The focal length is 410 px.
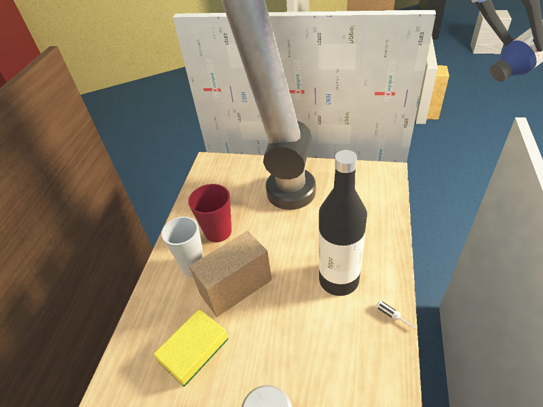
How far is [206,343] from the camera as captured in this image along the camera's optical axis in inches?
27.00

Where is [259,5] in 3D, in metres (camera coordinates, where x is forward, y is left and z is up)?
(0.651, 0.019, 0.313)

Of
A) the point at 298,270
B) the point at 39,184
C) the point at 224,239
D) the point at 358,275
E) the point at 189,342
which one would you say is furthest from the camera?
the point at 39,184

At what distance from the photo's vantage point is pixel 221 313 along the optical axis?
75.5cm

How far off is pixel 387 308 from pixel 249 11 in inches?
21.41

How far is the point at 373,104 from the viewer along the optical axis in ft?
3.22

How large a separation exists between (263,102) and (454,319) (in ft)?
2.97

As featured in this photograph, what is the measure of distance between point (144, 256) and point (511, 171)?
1135 mm

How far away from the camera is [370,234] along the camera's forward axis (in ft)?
2.81

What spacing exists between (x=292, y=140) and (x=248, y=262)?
261 mm

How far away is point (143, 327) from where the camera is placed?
752mm

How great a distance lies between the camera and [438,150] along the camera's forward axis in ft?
6.59

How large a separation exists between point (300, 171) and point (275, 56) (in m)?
0.24

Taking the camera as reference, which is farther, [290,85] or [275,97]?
[290,85]

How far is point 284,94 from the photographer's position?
29.88 inches

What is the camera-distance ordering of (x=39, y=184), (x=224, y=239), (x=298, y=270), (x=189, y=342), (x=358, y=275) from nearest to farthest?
1. (x=189, y=342)
2. (x=358, y=275)
3. (x=298, y=270)
4. (x=224, y=239)
5. (x=39, y=184)

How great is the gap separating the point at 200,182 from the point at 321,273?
1.354 feet

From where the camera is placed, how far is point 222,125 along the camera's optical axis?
1.11 metres

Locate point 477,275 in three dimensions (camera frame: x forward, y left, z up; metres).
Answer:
(1.050, -0.523, -0.182)

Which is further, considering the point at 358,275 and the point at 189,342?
the point at 358,275

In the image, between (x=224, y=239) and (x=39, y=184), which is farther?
(x=39, y=184)

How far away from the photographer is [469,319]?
3.576ft

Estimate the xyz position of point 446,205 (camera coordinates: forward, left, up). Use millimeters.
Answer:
(1762, -745, -7)
